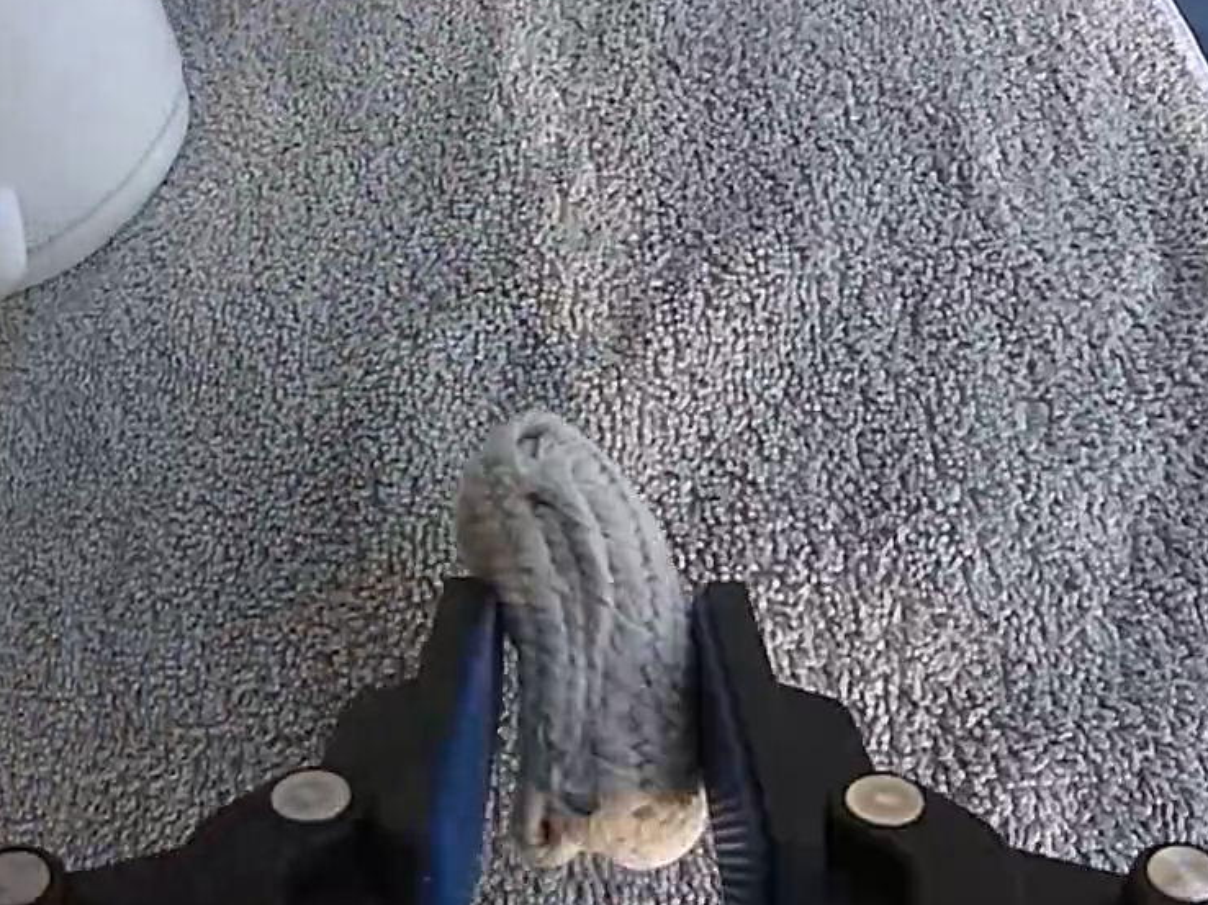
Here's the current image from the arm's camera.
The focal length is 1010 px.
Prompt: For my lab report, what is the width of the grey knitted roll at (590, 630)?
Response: 1.9cm or so.

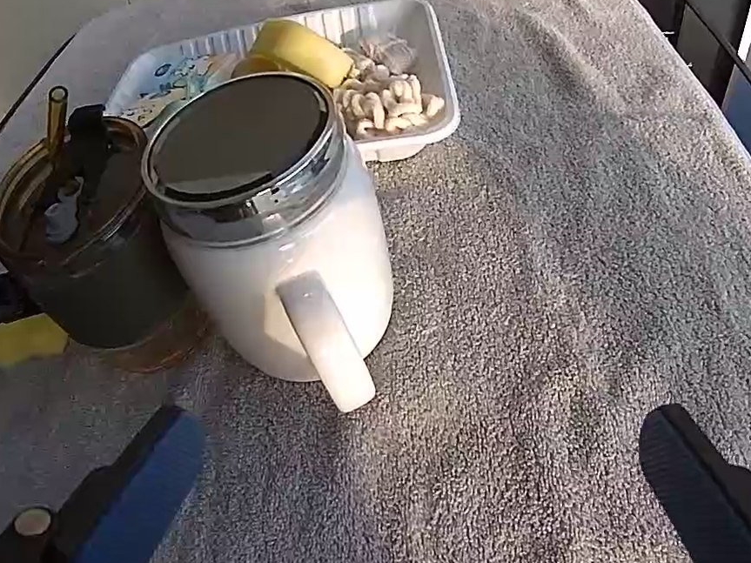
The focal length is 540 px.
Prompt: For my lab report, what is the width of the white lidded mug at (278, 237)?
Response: 7.8cm or so.

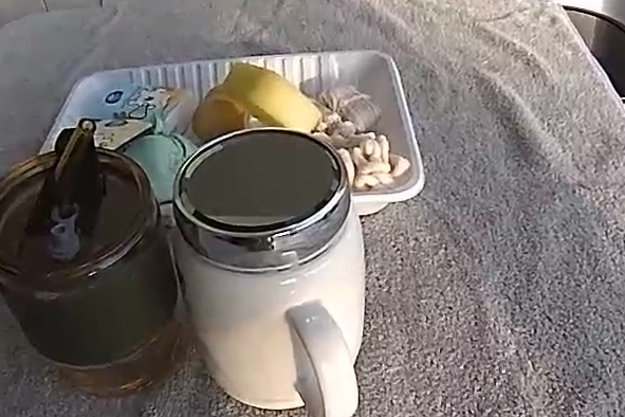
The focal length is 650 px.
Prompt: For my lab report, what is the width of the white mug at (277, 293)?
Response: 8.2cm or so.

